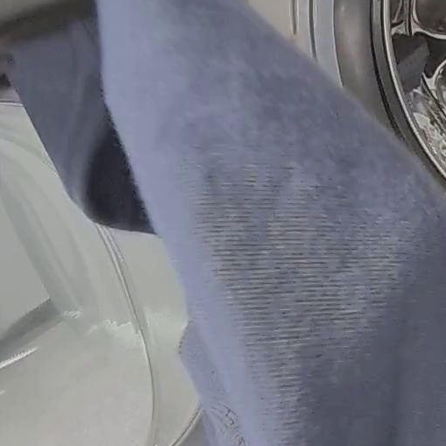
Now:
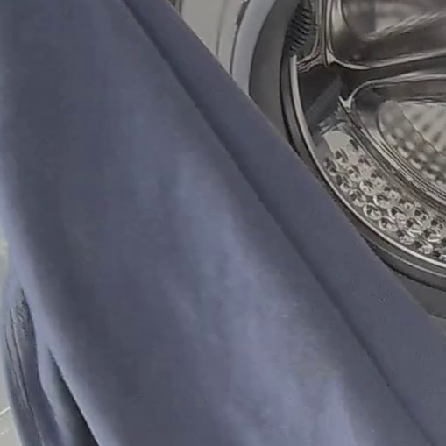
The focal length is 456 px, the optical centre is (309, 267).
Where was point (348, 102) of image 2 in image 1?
[432, 79]
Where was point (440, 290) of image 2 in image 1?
out of view
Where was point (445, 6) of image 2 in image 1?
out of view
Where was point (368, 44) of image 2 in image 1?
out of view
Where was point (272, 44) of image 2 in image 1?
out of view
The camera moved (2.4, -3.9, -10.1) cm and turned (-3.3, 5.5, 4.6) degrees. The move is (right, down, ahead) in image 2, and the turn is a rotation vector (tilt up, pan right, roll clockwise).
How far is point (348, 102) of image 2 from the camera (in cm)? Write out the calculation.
Match in image 1: (432, 79)
Lens distortion: too large to triangulate
Estimated depth ≈ 62.9 cm
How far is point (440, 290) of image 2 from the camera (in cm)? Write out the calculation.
Match in image 1: out of view, so can't triangulate
Estimated depth ≈ 40.8 cm
